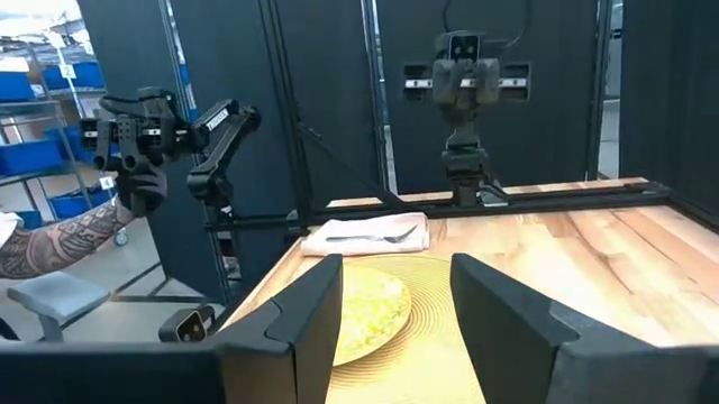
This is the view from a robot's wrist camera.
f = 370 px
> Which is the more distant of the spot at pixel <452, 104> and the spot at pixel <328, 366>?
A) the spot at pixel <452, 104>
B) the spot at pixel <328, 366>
A)
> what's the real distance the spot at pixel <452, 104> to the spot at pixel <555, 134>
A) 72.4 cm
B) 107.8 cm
B)
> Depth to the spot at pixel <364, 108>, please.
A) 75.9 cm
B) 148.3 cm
B)
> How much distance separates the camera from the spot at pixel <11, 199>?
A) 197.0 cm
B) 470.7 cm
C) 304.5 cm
C)
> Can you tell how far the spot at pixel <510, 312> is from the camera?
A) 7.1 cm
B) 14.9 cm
A)
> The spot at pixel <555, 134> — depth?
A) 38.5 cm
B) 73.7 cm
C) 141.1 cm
C)
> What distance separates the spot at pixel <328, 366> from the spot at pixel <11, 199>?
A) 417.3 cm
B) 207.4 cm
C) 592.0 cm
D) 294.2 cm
A)
